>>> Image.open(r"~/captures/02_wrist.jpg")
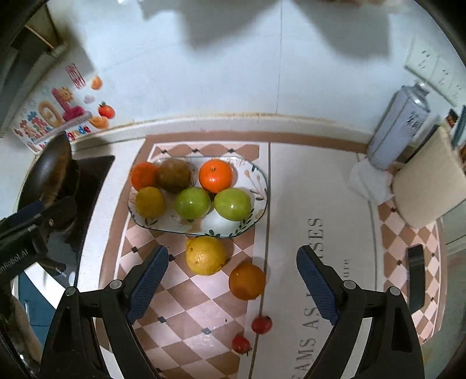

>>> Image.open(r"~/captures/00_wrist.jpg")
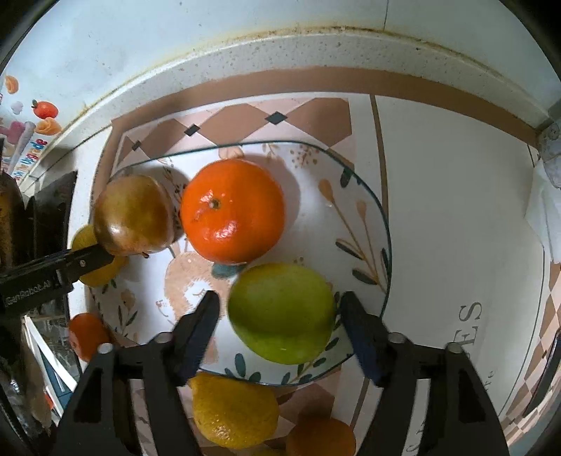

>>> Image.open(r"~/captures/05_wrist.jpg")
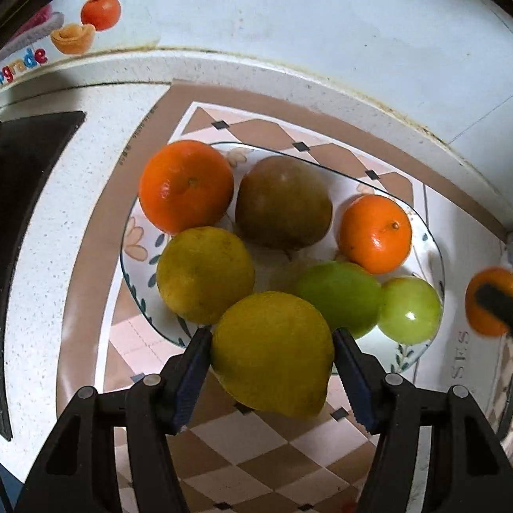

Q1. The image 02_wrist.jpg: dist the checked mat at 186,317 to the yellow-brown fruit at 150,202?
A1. 8.3 inches

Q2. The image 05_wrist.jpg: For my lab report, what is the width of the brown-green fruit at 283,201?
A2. 2.4 inches

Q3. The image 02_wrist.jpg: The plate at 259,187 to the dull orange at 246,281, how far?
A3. 6.5 inches

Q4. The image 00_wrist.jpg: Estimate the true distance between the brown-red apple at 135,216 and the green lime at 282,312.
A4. 4.1 inches

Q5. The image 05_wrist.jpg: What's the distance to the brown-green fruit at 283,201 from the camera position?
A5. 5.1 inches

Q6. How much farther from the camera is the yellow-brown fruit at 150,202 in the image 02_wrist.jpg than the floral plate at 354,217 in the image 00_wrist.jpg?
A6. 6.5 inches

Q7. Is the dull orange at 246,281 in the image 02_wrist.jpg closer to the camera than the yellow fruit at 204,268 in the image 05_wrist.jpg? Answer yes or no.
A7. No

